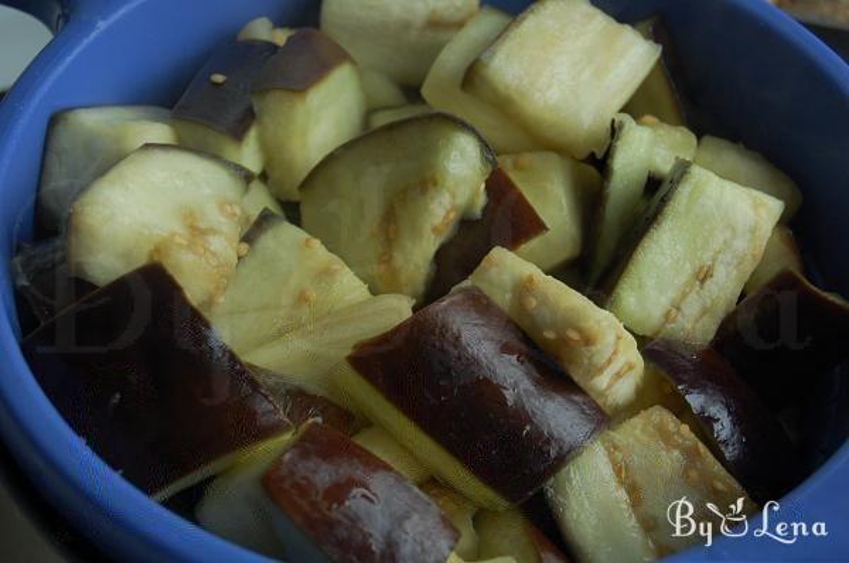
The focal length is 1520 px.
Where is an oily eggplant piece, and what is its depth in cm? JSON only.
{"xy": [152, 384], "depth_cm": 29.9}
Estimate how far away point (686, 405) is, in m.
0.317
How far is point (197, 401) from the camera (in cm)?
29.7
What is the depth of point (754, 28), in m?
0.385
